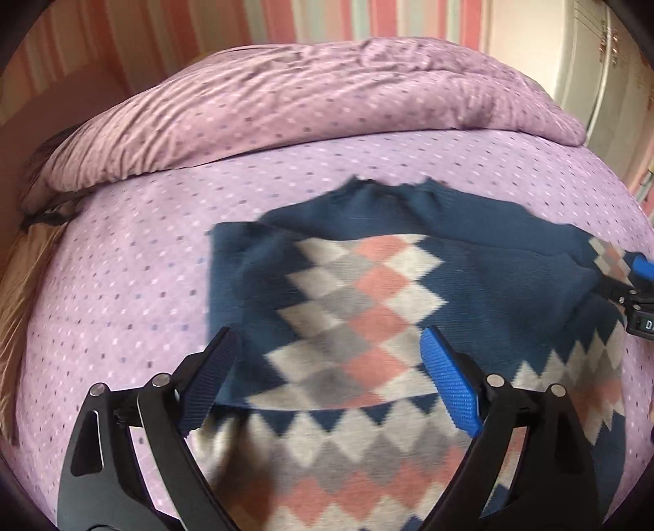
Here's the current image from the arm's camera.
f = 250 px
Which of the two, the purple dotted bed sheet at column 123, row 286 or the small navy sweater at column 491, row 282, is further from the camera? The purple dotted bed sheet
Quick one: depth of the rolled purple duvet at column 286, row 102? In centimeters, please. 40.8cm
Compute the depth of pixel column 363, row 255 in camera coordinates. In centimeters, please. 25.9cm
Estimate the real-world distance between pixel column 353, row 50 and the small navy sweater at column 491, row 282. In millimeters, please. 625mm
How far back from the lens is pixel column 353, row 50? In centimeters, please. 47.6cm
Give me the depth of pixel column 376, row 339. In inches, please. 8.3in
